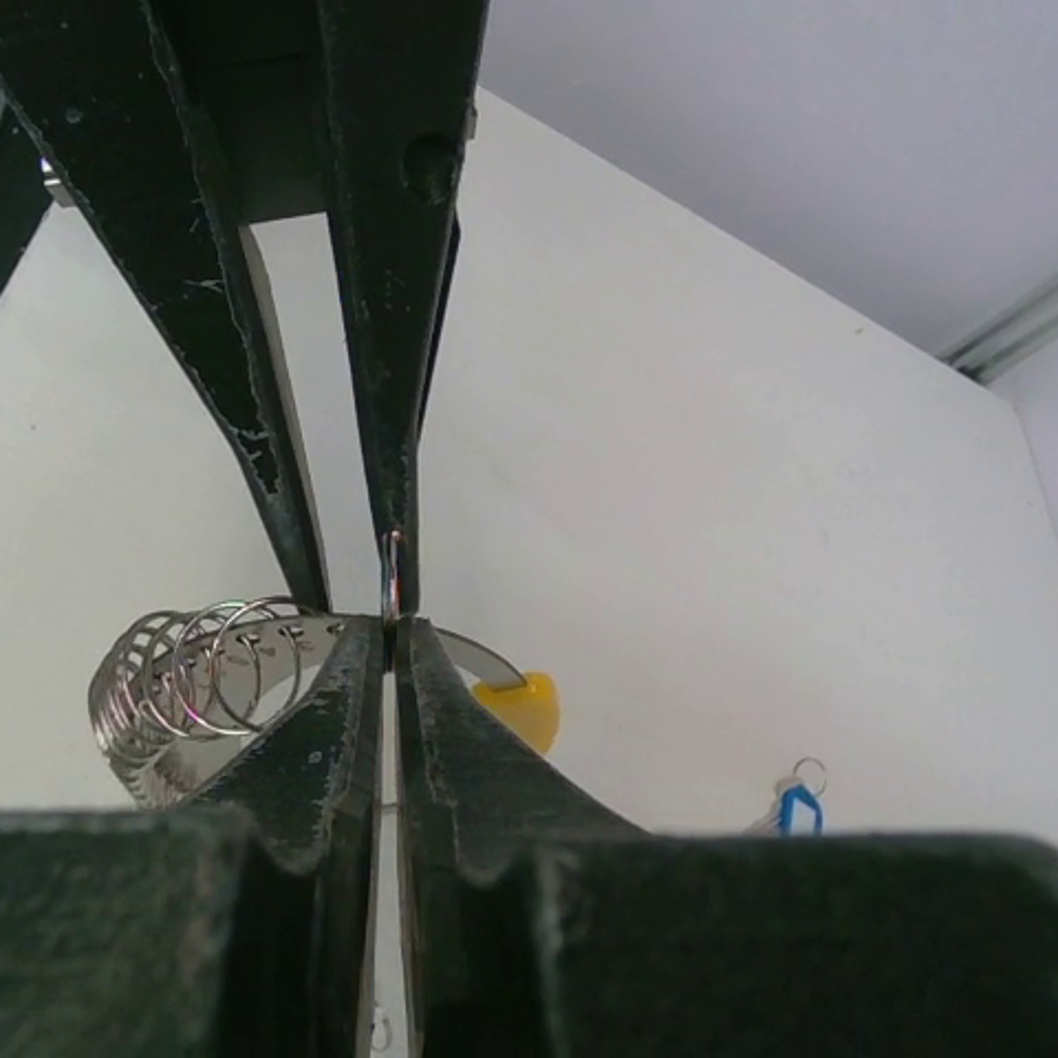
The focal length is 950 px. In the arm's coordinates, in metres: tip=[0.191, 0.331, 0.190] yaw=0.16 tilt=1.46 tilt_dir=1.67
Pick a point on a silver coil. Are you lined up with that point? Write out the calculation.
Silver coil: pixel (195, 673)
Spot straight below the gripper: (130, 870)
Gap right in the picture ≈ -0.020 m, after correcting for the viewing angle (in raw pixels, the point is right of the landing spot)
Gap up in the picture ≈ 0.006 m
Picture right, in the arm's axes = (cos(yaw), sin(yaw)) = (cos(0.16), sin(0.16)) = (0.987, 0.159)
Picture up, in the arm's axes = (-sin(yaw), cos(yaw)) = (-0.159, 0.987)
Move = gap right × picture right + gap up × picture up = -0.020 × (0.987, 0.159) + 0.006 × (-0.159, 0.987) = (-0.021, 0.003) m
New position = tip + move = (0.191, 0.331) + (-0.021, 0.003) = (0.170, 0.334) m
Length of the move = √((-0.021)² + 0.003²) = 0.021 m
Lined up (within 0.02 m)? 0.021 ≥ 0.02, so no
